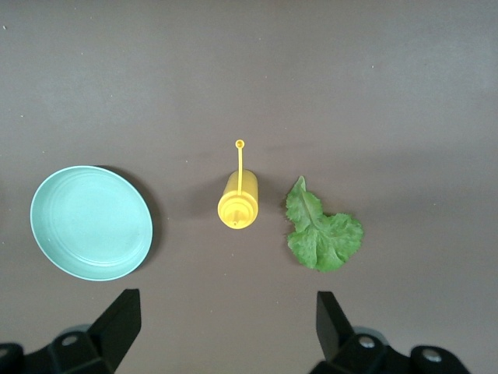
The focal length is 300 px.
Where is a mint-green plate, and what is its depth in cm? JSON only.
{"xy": [92, 222], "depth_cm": 50.3}
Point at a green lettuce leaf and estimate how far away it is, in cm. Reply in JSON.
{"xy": [324, 241], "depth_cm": 49.9}
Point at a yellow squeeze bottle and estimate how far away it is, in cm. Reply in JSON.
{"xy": [237, 206], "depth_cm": 34.0}
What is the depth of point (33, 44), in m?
0.44
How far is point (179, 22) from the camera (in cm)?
43.3
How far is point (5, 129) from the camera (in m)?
0.47
